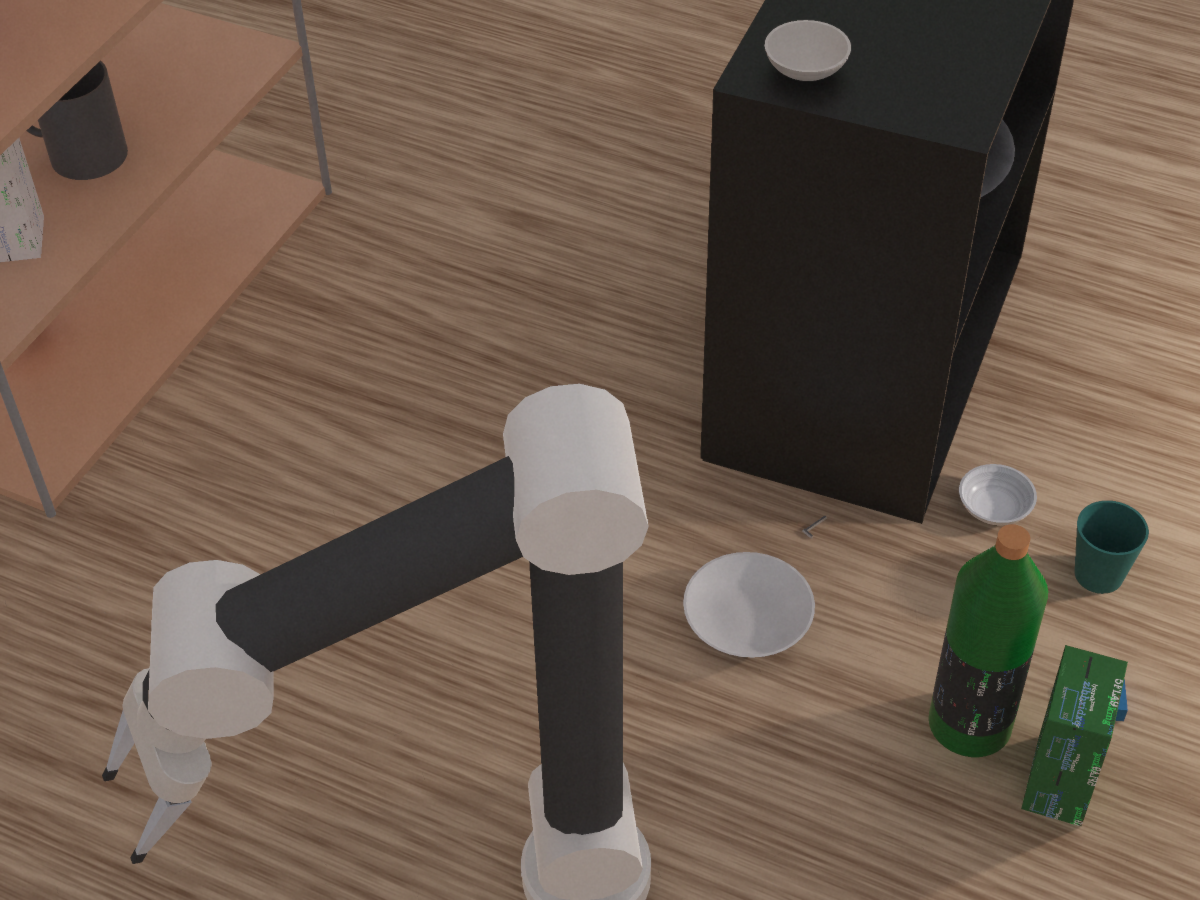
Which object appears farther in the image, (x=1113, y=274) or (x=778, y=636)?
(x=1113, y=274)

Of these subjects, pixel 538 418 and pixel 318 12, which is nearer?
pixel 538 418

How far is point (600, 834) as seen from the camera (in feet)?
5.653

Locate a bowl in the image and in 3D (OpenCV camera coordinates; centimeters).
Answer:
(807, 49), at (20.6, -39.7, 184.9)

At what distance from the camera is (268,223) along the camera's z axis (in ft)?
8.195

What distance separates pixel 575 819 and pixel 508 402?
714 millimetres

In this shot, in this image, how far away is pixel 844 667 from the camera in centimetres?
202.2

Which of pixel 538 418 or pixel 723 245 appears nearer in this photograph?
pixel 538 418

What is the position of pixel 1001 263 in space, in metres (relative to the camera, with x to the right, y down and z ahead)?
(0.524, -0.243, 2.434)

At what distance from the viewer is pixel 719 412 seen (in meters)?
2.149

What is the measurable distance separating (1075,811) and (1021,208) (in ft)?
2.784

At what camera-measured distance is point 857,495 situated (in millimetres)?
2160

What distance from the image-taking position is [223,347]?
236.4cm

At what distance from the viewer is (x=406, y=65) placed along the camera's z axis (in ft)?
9.011

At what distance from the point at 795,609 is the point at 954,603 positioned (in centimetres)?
28.2

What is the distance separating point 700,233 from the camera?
2.491 metres

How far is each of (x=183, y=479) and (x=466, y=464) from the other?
1.104ft

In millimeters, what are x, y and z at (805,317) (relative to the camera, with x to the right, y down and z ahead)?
(219, -141, 1987)

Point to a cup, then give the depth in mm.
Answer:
(1107,544), 2098 mm
